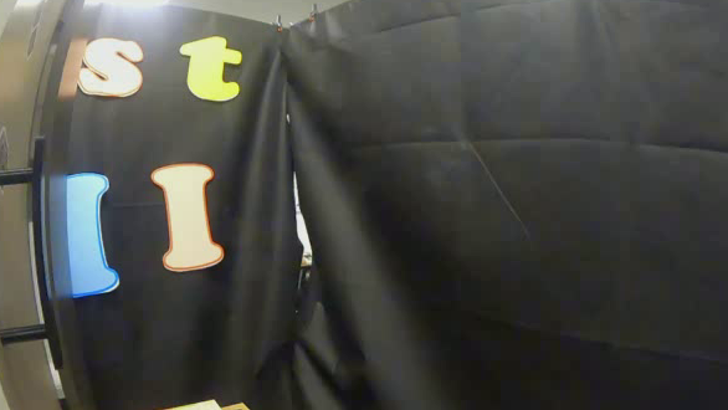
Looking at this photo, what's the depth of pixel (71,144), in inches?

roughly 29.2 in

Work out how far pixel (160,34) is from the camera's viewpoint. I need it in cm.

roughly 95.8 cm

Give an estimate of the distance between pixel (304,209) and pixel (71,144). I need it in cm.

roughly 63.9 cm

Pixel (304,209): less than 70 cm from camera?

no

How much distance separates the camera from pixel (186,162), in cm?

roughly 96.6 cm

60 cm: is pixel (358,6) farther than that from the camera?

yes

